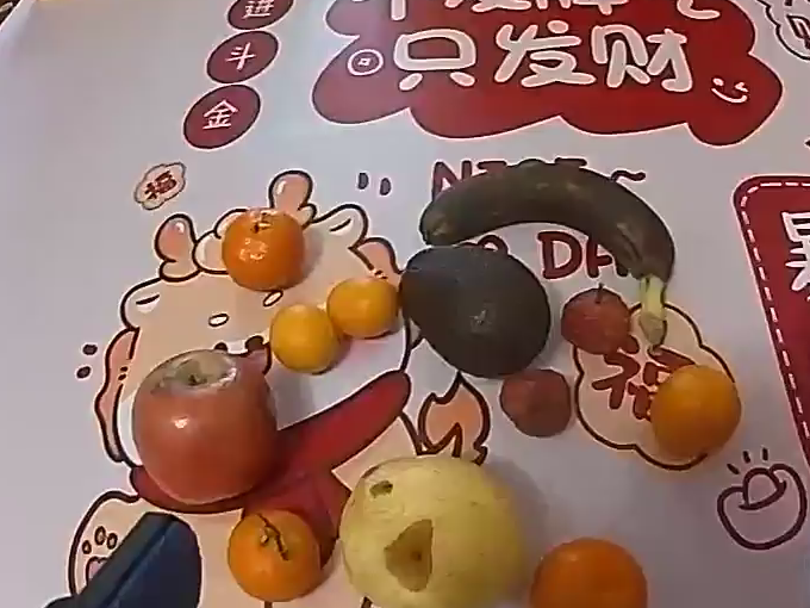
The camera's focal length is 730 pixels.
After a horizontal flip of the picture, would the red apple at (203, 429) sit further to the right or left than the dark avocado at (473, 308)?
right
Viewing this photo on a small screen that starts at the top and scrolls down, which of the dark avocado at (473, 308) or the blackened banana at (550, 213) comes into view last?
the dark avocado
Would the blackened banana at (550, 213) need a longer hook than the yellow pear at (431, 543) to pull it in to the camera?
yes
Is it false that the yellow pear at (431, 543) is closer to the camera than the blackened banana at (550, 213)?
no
If this photo were rotated 180 degrees, which would then sit nearer the bottom edge, the blackened banana at (550, 213) or the yellow pear at (431, 543)?
the blackened banana
Does nudging the dark avocado at (473, 308) on its right side, as the camera sees it, move it farther or closer, relative to the red apple at (203, 429)?
closer
